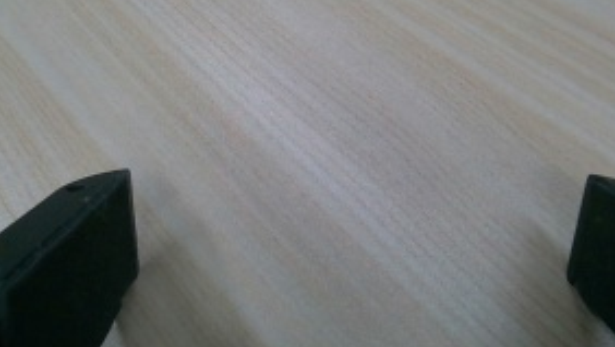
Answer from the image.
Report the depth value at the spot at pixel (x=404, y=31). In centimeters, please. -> Approx. 12.7cm
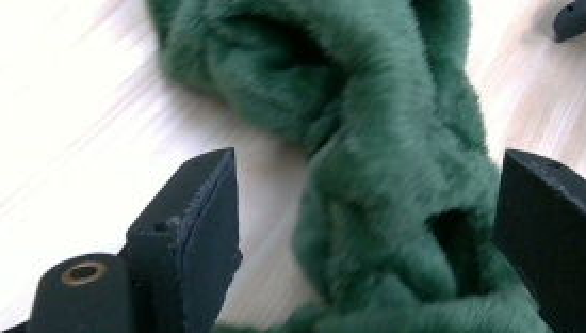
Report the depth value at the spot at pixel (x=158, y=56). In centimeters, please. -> Approx. 21.9cm
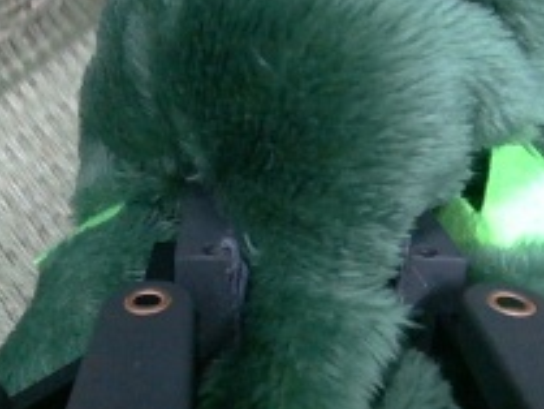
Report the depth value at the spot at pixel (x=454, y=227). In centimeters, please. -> Approx. 9.3cm
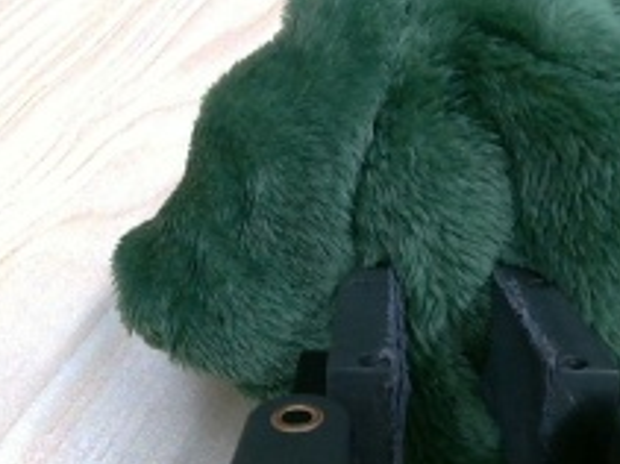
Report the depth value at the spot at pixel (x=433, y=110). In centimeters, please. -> Approx. 9.0cm
